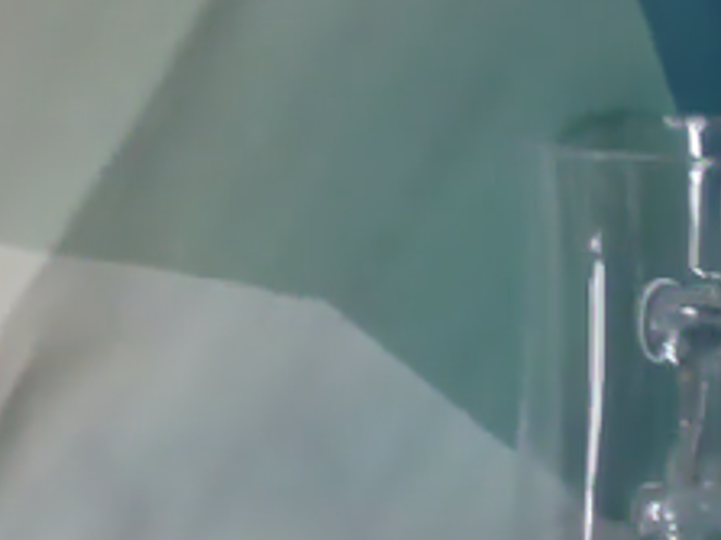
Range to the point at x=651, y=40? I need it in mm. 415
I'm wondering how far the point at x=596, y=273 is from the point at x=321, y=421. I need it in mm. 92
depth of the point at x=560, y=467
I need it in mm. 432
